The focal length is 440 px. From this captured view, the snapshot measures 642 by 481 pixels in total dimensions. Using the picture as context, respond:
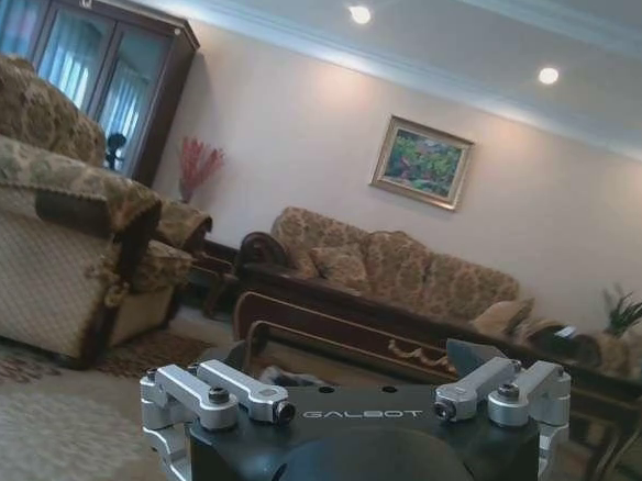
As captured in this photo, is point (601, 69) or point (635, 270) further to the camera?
point (635, 270)

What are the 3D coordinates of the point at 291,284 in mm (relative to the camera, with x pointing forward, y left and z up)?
(1594, 107, -164)

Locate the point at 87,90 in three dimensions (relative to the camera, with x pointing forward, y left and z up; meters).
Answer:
(3.218, 1.728, 1.110)

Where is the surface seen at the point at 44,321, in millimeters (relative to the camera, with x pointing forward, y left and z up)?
(1358, 872, -255)

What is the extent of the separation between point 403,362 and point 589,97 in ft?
9.74

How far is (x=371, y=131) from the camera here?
144.18 inches

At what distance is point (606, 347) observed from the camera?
2438 mm

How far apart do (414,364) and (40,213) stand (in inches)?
52.99

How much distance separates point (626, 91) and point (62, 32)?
4183 millimetres

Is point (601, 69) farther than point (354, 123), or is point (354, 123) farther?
point (354, 123)

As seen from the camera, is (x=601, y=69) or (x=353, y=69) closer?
(x=601, y=69)

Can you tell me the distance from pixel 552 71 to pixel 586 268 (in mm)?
1664

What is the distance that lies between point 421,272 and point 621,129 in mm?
2187

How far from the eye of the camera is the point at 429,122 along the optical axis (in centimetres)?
368.3

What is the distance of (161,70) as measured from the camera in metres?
3.23

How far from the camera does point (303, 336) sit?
1593 mm

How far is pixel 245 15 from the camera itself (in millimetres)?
3658

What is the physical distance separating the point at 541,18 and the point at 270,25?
6.832 feet

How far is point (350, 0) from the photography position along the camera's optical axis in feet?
10.22

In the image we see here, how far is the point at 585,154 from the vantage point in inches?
146.43

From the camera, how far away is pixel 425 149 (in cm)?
366.2
